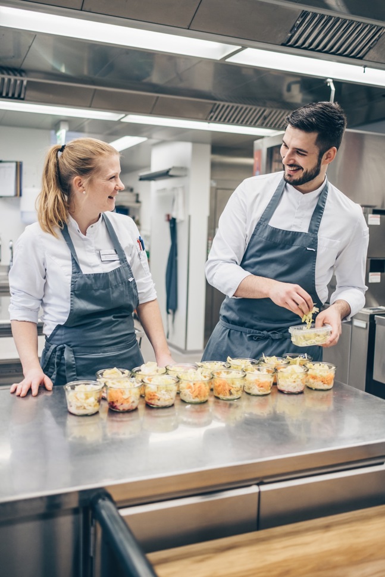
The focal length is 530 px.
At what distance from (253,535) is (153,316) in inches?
45.0

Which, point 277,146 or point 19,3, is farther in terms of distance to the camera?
point 277,146

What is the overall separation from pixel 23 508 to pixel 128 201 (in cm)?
1058

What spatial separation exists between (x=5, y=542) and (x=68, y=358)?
0.86 meters

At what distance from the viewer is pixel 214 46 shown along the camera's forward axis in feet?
9.87

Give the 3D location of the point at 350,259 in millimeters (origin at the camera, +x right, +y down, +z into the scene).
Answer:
(673, -123, 2242)

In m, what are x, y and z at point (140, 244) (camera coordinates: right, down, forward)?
(-0.22, -0.18, 2.20)

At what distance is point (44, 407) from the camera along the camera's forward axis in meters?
1.49

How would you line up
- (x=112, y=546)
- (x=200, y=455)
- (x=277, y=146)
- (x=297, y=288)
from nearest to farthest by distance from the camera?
(x=112, y=546), (x=200, y=455), (x=297, y=288), (x=277, y=146)

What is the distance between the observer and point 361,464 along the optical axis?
4.43 ft

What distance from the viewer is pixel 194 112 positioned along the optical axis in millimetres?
4668

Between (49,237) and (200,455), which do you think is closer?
(200,455)

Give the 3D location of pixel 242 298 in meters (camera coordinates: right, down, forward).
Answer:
(0.21, 0.04, 2.16)

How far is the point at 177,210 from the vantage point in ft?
22.7

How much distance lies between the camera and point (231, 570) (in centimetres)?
109

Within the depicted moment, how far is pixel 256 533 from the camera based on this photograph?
3.97ft

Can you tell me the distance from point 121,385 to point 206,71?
3062mm

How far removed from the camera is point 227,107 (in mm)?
4684

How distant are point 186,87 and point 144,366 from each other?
3.35 m

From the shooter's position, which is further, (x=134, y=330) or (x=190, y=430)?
(x=134, y=330)

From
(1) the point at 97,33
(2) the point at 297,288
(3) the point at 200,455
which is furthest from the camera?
(1) the point at 97,33

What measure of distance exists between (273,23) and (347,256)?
50.6 inches

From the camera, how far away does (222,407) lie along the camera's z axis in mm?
1521
